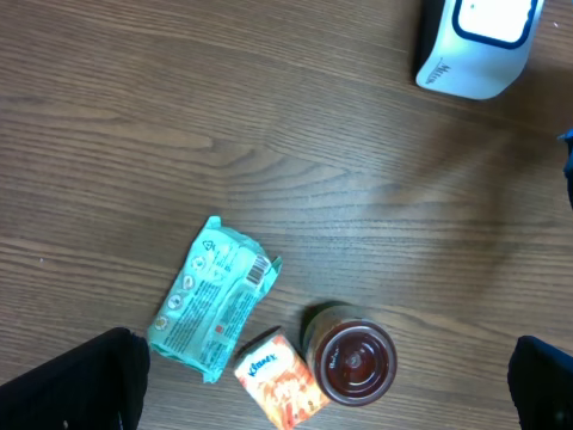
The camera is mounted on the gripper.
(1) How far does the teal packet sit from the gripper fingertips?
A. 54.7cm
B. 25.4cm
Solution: B
